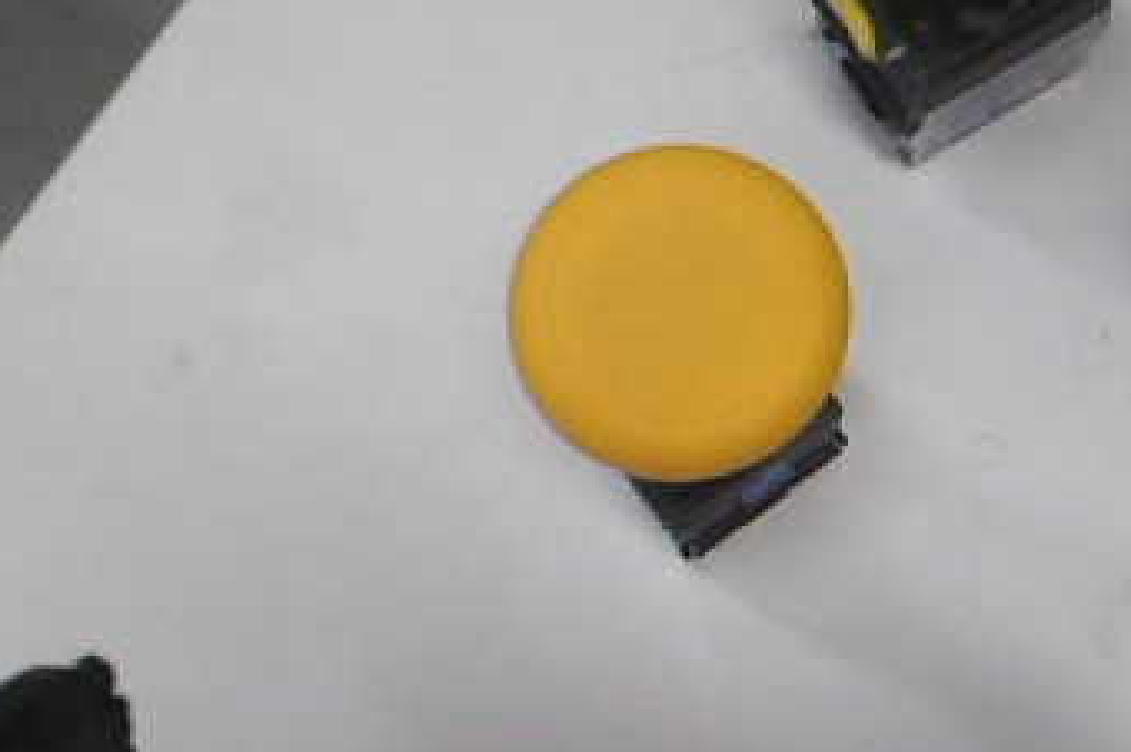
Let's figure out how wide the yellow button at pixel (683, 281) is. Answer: 4 cm
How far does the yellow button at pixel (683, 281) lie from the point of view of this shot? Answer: 18 cm
